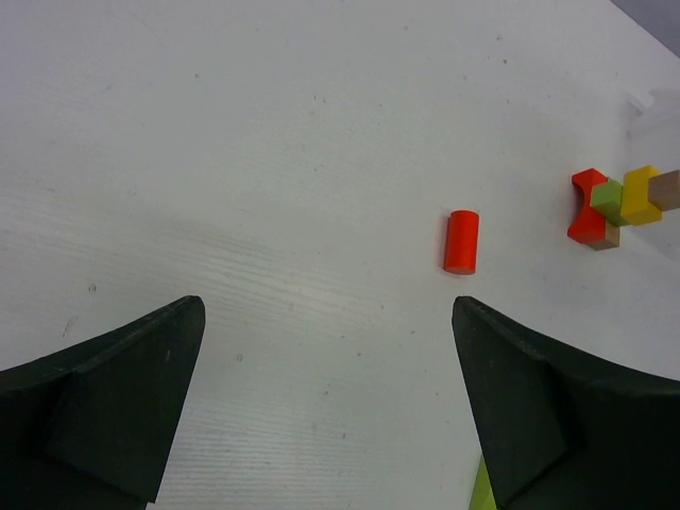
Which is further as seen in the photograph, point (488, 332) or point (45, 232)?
point (45, 232)

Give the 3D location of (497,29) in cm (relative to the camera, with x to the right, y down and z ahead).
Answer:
(16.3, -24.8, 44.3)

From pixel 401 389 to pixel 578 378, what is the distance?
9.68 inches

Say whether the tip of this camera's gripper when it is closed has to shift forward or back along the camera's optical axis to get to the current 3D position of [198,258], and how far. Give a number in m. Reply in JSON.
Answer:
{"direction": "forward", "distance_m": 0.107}

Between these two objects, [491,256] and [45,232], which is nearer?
[45,232]

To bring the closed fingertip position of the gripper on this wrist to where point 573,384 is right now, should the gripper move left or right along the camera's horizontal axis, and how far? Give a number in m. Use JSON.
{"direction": "right", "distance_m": 0.047}

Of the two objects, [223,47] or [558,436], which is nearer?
[558,436]

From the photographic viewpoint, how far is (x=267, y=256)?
27.7cm

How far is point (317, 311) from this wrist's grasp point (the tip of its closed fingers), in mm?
140

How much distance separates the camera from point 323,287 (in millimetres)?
292

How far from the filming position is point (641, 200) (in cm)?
39.5

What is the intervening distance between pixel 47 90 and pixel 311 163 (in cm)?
16.3

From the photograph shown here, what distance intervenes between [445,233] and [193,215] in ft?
0.67

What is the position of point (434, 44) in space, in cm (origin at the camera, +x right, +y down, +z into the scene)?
(8.3, -20.4, 39.1)

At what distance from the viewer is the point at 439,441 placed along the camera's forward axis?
1.036 feet

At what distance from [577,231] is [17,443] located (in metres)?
0.47

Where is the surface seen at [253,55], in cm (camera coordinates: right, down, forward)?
(-6.7, -14.7, 29.7)

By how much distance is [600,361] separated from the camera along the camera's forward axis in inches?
3.40

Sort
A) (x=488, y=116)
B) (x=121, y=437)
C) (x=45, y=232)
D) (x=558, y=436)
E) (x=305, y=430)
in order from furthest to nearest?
1. (x=488, y=116)
2. (x=305, y=430)
3. (x=45, y=232)
4. (x=121, y=437)
5. (x=558, y=436)

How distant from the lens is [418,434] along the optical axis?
0.31 metres

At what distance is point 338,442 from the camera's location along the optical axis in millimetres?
277

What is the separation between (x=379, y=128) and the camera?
1.121 feet

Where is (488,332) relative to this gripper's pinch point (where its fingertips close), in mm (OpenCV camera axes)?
(47, -4, -35)

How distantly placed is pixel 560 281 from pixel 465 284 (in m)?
0.13

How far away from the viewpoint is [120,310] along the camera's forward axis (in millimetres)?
231

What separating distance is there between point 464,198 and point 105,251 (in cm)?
28.6

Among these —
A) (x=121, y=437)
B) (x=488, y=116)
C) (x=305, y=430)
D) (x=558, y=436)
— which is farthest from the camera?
(x=488, y=116)
